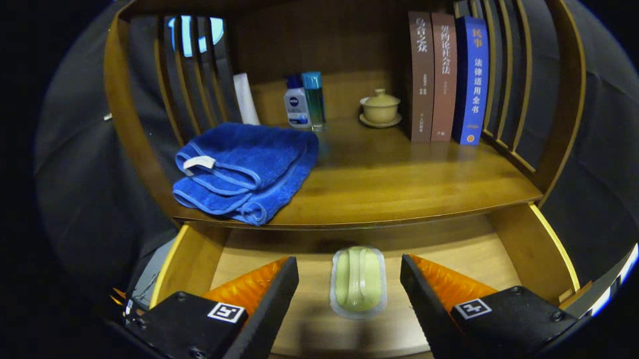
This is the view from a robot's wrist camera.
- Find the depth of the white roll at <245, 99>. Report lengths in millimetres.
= 399
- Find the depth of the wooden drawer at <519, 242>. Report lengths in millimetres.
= 200
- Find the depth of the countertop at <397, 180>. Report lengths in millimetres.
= 268
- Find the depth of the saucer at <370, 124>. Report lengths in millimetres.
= 405
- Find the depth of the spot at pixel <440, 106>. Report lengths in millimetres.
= 295
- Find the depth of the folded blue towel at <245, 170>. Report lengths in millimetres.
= 240
